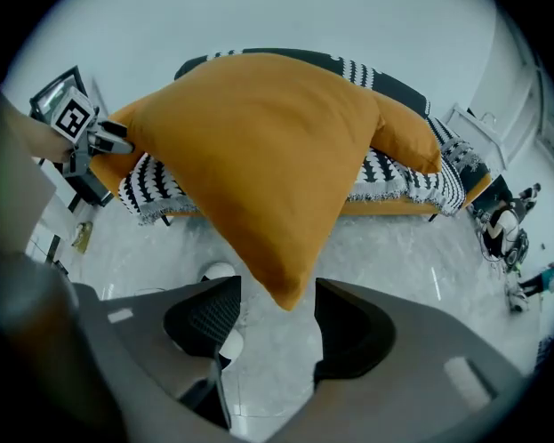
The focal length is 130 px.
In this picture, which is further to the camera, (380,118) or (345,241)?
(345,241)

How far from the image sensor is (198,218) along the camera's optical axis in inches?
22.38

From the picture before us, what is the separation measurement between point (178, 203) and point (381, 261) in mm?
824

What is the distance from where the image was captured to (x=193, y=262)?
0.484 m

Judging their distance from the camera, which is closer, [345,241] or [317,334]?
[317,334]

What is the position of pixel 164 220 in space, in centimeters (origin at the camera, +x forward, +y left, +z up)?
(53.8, 54.8, 0.6)

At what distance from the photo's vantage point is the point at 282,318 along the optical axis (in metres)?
0.434

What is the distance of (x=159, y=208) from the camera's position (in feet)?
0.957

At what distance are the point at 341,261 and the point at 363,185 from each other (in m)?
0.381

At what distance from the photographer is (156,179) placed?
0.878 ft

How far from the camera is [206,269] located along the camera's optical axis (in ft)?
1.551

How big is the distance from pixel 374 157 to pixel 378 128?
0.264 ft

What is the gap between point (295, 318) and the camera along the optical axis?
0.431 metres

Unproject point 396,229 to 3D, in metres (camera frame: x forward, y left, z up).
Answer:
(0.610, -0.670, -0.048)

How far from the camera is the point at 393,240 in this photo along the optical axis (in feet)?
1.916

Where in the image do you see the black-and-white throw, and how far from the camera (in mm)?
(154, 193), 269 mm

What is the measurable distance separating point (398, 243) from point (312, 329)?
2.032 ft

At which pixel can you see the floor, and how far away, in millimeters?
(394, 260), 535 millimeters

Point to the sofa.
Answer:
[385,206]
